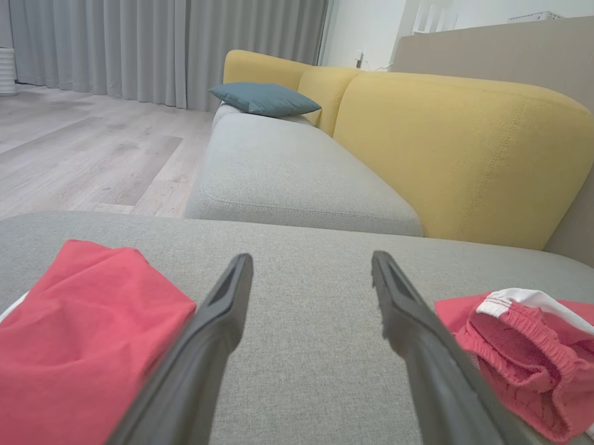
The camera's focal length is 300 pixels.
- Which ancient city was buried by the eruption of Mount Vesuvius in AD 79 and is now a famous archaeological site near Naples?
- The city was Pompeii.
- does the camera sit more than 50 in from point 258,25
(Y/N)
- Y
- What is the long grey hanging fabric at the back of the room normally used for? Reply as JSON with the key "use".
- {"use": "covering a window to block light and give privacy"}
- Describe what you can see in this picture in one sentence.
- Two dark gripper fingers reach over a grey cushioned seat with pinkish-red fabric items on either side, and behind it are a yellow backrest, a cushion, a light wood-look floor and grey curtains.
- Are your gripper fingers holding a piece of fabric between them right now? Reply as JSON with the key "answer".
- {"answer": "no"}
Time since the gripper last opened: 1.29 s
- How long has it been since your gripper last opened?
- It has been 1.29 s since my gripper last opened.
- In this photo, does the garment near 539,358 lie less than 20 in from the point the shot was taken from? (Y/N)
- Y
